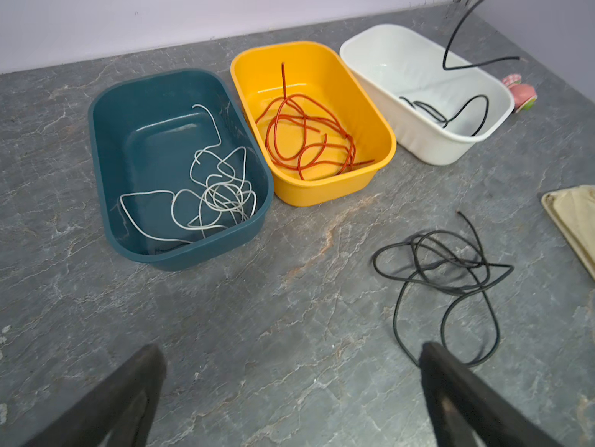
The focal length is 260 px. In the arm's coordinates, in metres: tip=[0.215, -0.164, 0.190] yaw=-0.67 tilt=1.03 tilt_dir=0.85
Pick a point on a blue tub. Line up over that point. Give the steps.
Blue tub: pixel (136, 118)
Going straight down, the gripper lands at: (268, 379)
Gap right in the picture ≈ -0.192 m
Gap up in the picture ≈ 0.291 m
Picture right, in the arm's axes = (cos(yaw), sin(yaw)) = (cos(-0.67), sin(-0.67)) = (0.784, -0.621)
Picture up, in the arm's axes = (-sin(yaw), cos(yaw)) = (0.621, 0.784)
Move = gap right · picture right + gap up · picture up = -0.192 · (0.784, -0.621) + 0.291 · (0.621, 0.784) = (0.030, 0.347) m
Goal = tip + move = (0.215, -0.164) + (0.030, 0.347) = (0.245, 0.183) m
Distance to move = √(0.030² + 0.347²) = 0.348 m
Already lined up (within 0.02 m)? 0.348 ≥ 0.02, so no
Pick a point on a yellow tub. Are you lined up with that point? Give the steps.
Yellow tub: pixel (315, 70)
Going straight down, the gripper lands at: (268, 379)
Gap right in the picture ≈ 0.065 m
Gap up in the picture ≈ 0.403 m
Picture right, in the arm's axes = (cos(yaw), sin(yaw)) = (cos(-0.67), sin(-0.67)) = (0.784, -0.621)
Picture up, in the arm's axes = (-sin(yaw), cos(yaw)) = (0.621, 0.784)
Move = gap right · picture right + gap up · picture up = 0.065 · (0.784, -0.621) + 0.403 · (0.621, 0.784) = (0.301, 0.276) m
Goal = tip + move = (0.215, -0.164) + (0.301, 0.276) = (0.516, 0.112) m
Distance to move = √(0.301² + 0.276²) = 0.408 m
Lined up (within 0.02 m)? 0.408 ≥ 0.02, so no
